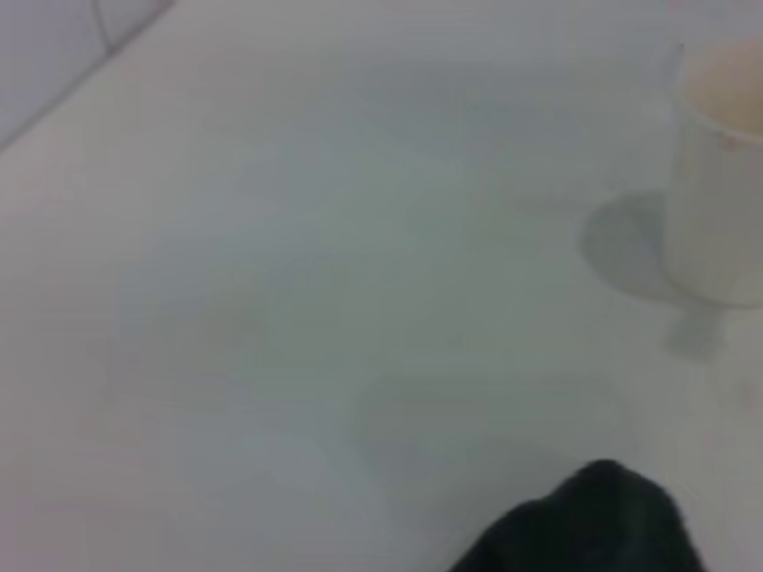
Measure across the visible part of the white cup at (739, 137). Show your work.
Actual span ~ 9.9 cm
Endpoints: (739, 41), (739, 305)
Apparent span = 305 - 41 = 264 px
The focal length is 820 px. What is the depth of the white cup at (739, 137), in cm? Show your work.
Depth = focal length * actual span / apparent span = 820 * 9.9 / 264 = 30.8 cm
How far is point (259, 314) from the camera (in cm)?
34.8
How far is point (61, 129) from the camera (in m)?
0.463
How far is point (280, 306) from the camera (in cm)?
35.1
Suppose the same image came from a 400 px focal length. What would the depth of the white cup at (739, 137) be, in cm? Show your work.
Depth = focal length * actual span / apparent span = 400 * 9.9 / 264 = 15.0 cm
